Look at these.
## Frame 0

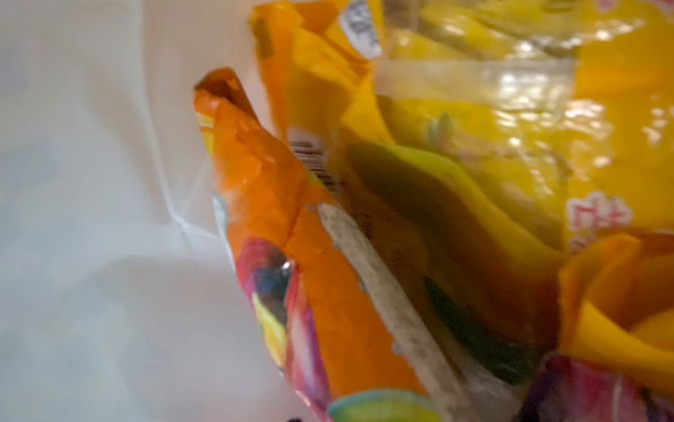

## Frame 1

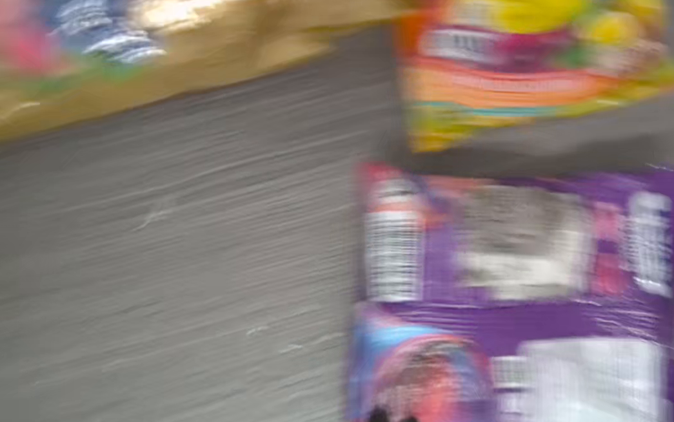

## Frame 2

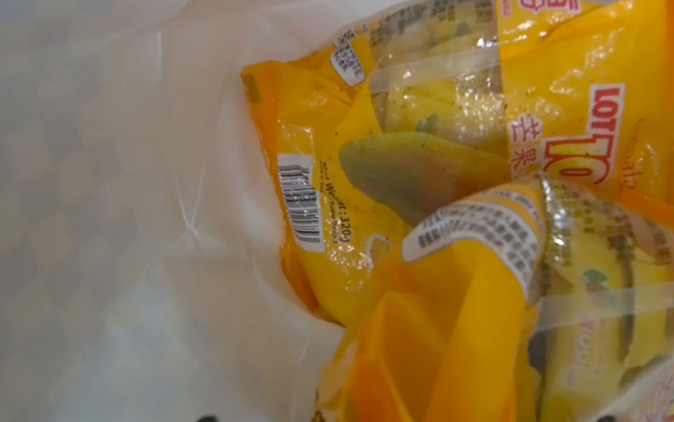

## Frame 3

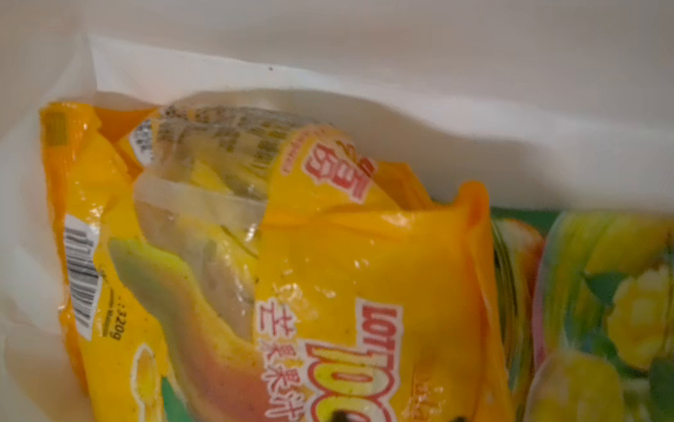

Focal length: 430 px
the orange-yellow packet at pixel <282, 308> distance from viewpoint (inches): 5.5
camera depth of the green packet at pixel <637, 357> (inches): 4.7
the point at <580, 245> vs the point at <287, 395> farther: point at <287, 395>
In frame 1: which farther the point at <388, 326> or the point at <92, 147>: point at <92, 147>
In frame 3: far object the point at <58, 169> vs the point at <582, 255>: point at <58, 169>
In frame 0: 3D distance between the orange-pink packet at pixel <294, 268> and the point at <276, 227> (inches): 0.4
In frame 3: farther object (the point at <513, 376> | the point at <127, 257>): point at <127, 257>
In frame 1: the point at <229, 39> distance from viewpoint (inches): 6.8
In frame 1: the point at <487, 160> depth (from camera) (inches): 8.4
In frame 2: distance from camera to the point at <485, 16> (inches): 5.4
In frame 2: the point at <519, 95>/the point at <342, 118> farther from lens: point at <342, 118>
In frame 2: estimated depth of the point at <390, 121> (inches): 6.2
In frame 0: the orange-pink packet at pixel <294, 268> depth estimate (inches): 3.4
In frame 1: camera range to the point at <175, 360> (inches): 9.1
